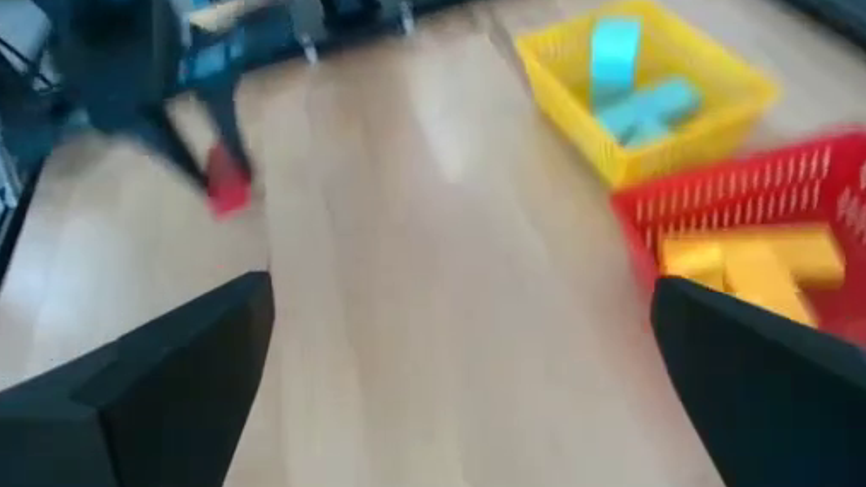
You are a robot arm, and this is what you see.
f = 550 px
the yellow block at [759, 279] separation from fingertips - 25 cm
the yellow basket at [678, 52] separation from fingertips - 38 cm
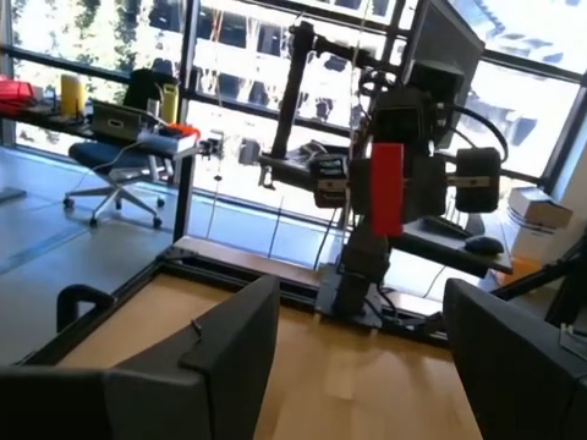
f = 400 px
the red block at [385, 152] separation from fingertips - 23 cm
